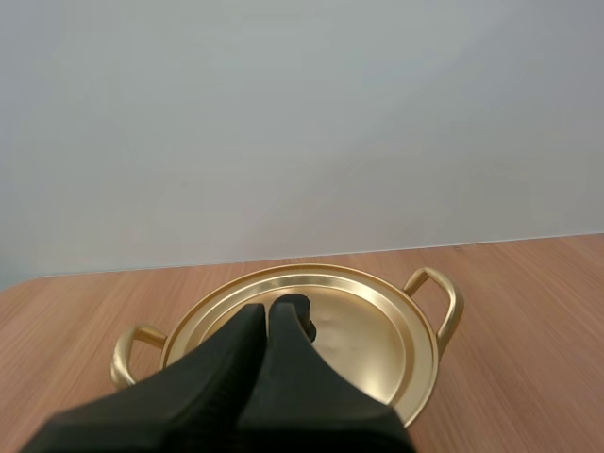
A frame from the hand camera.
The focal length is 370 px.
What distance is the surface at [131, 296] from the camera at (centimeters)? 39.9 cm
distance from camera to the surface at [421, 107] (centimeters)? 38.0 cm
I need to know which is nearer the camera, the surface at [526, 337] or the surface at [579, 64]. the surface at [526, 337]
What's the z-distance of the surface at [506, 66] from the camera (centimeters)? 36.7 cm
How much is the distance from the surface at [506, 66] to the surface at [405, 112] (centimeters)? 10.9 cm
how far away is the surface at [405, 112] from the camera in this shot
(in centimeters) 38.2 cm
